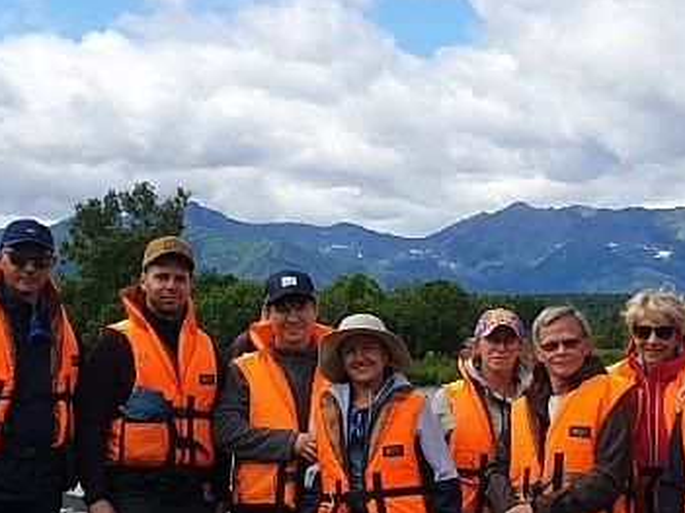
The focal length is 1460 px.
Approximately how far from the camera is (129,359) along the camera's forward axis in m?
5.60

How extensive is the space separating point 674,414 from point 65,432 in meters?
2.37

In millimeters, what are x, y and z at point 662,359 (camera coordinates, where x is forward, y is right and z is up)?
(5851, 1269, -419)

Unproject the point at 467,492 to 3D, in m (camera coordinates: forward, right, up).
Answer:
(5.82, 0.50, -0.95)

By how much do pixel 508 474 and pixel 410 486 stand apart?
1.75ft

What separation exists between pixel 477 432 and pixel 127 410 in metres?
1.40

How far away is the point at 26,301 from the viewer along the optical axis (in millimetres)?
5587

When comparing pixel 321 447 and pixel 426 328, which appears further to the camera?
pixel 426 328

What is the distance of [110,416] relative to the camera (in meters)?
5.55

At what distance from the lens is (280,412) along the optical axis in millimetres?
5530

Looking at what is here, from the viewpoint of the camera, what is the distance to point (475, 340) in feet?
19.7

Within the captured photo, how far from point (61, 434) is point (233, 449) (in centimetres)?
68

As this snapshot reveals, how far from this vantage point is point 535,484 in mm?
5525

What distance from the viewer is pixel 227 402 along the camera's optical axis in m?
5.61

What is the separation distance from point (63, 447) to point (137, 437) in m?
0.32

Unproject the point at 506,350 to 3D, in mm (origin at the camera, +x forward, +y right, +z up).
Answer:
(5873, 654, -382)

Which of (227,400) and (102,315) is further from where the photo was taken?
(102,315)

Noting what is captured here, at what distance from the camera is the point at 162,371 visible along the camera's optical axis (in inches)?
219

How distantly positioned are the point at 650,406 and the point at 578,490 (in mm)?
666

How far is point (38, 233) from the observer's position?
18.5 ft

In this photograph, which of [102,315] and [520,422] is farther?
[102,315]
